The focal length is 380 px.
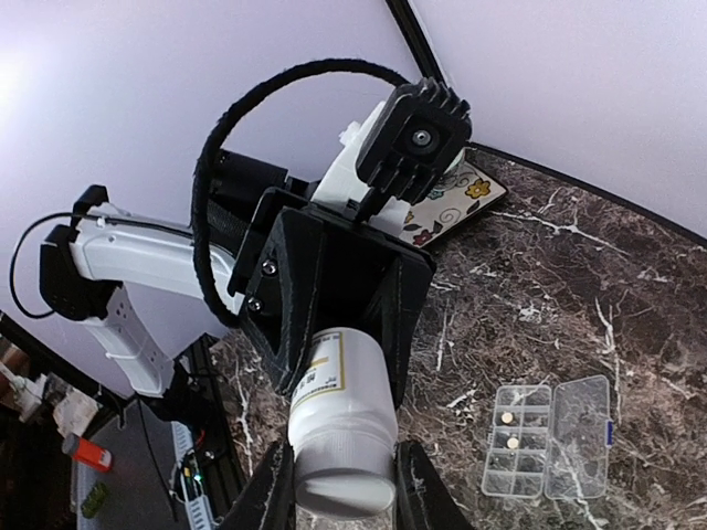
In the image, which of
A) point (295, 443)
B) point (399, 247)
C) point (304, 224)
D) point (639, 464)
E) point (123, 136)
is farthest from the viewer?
point (123, 136)

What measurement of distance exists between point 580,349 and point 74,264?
0.555 meters

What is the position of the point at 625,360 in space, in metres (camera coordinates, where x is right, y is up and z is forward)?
(0.326, -0.109, 0.342)

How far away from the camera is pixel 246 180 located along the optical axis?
0.814ft

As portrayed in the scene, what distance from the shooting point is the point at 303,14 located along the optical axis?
1.894 feet

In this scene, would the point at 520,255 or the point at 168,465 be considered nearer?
the point at 520,255

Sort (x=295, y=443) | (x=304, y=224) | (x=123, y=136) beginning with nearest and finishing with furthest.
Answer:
(x=295, y=443)
(x=304, y=224)
(x=123, y=136)

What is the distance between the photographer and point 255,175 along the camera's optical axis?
0.252 meters

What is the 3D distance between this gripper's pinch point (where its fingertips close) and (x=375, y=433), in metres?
0.011

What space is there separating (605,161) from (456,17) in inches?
13.86

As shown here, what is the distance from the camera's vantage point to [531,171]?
62.0 centimetres

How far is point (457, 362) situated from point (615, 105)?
16.53 inches

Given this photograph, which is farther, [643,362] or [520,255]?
[520,255]

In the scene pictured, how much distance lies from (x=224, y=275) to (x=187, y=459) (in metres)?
0.458

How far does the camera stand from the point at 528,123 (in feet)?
1.943

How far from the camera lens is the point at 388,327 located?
152 millimetres

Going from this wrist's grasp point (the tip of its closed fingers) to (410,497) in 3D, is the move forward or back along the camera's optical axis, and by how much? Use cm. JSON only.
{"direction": "back", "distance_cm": 2.3}

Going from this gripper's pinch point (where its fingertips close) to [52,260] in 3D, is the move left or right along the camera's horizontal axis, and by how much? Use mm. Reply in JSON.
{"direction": "left", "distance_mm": 270}

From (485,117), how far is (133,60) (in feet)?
2.194

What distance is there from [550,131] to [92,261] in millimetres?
683

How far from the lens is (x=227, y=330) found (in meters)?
0.802

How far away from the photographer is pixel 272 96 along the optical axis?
2.061 feet

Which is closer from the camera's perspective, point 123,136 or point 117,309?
point 117,309

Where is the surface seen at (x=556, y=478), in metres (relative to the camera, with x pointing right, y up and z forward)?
(0.221, -0.221, 0.306)

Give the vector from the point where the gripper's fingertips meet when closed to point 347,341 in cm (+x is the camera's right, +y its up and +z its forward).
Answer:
(0.1, 2.6, 3.3)

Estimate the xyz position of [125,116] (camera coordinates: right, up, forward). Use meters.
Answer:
(-0.365, 0.250, 0.530)

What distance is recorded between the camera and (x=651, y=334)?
34.1cm
